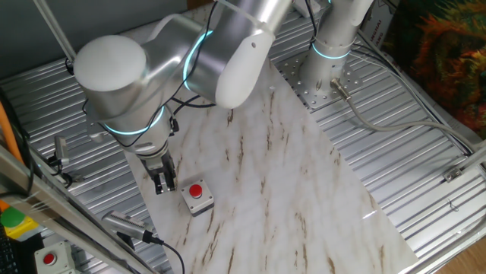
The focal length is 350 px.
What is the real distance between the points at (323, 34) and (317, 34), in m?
0.026
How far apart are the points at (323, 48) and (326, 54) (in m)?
0.024
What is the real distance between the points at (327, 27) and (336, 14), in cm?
5.0
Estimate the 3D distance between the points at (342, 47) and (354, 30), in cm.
6.5
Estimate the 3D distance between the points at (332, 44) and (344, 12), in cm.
12.1
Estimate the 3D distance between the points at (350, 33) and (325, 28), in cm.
7.2
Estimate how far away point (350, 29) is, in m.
0.992
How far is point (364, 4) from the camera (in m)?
0.909
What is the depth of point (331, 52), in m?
1.071
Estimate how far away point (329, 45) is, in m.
1.049
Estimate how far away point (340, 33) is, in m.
1.004
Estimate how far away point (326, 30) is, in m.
1.016
